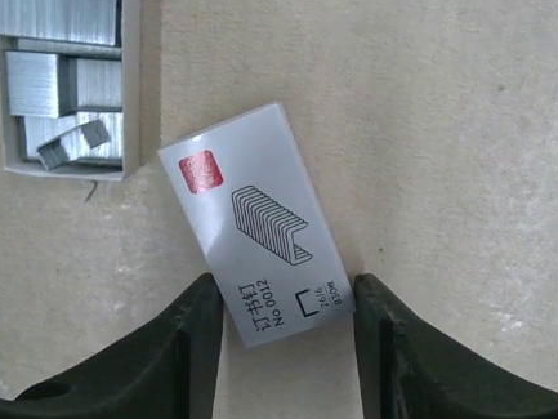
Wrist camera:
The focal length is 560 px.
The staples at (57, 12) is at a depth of 12.6 cm.
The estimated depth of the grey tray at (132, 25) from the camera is 13.2 cm.
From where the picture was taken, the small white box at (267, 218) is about 13.1 cm away.
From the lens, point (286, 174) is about 12.8 cm away.
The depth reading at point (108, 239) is 15.2 cm.
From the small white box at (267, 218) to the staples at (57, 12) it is 6.5 cm.
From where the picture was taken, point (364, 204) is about 14.6 cm away.
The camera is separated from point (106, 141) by 13.7 cm.
